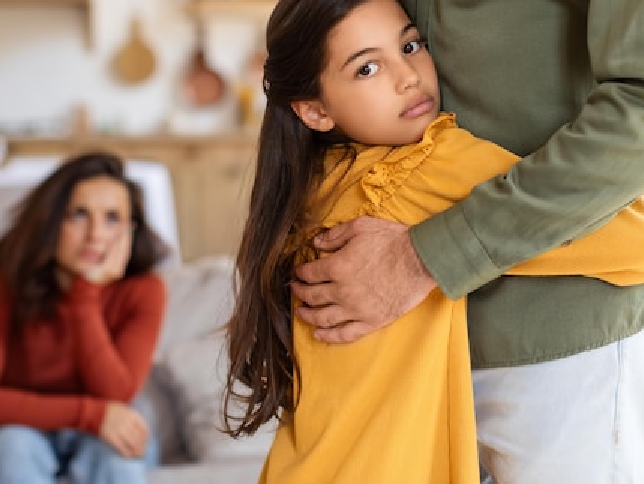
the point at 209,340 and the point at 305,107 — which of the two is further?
the point at 209,340

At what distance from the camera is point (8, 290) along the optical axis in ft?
7.72

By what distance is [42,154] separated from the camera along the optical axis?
5.93m

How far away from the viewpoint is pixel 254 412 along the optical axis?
51.1 inches

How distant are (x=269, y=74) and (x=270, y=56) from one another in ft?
0.07

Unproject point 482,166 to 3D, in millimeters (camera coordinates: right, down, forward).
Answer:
(164, -78, 1086)

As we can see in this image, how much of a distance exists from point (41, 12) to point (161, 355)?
439 cm

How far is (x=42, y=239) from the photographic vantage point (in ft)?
7.94

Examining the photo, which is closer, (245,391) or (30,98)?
(245,391)

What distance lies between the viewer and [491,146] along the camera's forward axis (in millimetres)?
1094

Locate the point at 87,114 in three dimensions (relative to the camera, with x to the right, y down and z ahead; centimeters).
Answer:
(-142, -77, 641)

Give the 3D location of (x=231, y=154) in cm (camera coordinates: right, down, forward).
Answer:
(-52, -51, 609)

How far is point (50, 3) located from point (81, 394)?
179 inches

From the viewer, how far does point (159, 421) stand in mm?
2501

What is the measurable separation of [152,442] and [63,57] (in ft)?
15.3

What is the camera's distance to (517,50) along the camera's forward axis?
3.59ft

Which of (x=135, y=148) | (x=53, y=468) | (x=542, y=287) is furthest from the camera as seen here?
(x=135, y=148)

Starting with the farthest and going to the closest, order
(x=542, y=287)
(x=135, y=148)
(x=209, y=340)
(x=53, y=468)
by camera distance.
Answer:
(x=135, y=148), (x=209, y=340), (x=53, y=468), (x=542, y=287)

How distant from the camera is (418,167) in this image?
113 centimetres

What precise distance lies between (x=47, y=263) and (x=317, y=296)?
142 cm

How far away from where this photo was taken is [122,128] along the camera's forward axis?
6.45 meters

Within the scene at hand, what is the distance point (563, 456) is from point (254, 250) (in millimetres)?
414

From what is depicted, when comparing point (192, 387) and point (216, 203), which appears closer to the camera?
point (192, 387)
